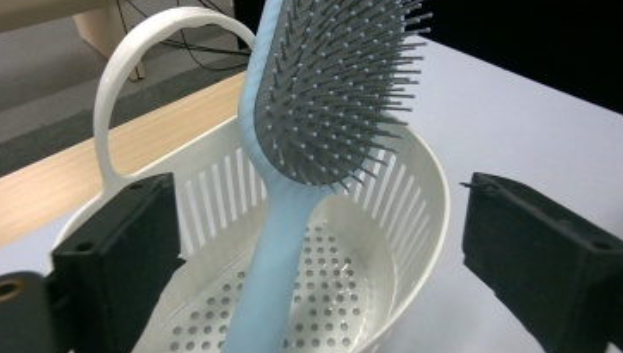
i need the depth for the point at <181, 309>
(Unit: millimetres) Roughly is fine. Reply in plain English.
I'd estimate 217 millimeters.

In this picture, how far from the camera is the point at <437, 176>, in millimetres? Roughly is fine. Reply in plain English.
It's 166 millimeters away.

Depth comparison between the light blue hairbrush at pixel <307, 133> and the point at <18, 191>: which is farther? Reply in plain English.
I think the point at <18, 191>.

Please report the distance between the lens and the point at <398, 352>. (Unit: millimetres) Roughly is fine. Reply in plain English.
The camera is 217 millimeters from the point at <398, 352>.

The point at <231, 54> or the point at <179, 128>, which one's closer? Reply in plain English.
The point at <179, 128> is nearer.

